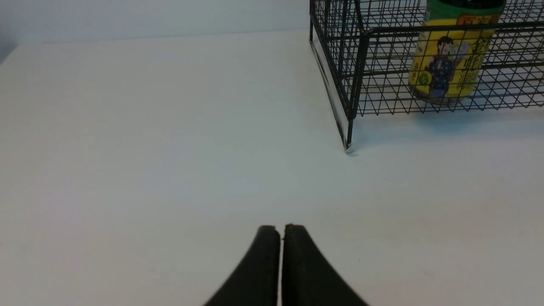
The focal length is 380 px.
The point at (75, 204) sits twelve inches from the camera.
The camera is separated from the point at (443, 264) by eleven inches.
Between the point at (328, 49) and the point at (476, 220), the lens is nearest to the point at (476, 220).
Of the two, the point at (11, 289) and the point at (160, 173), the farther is the point at (160, 173).
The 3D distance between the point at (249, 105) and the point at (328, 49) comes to four inches.
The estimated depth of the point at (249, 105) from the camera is seventeen inches.
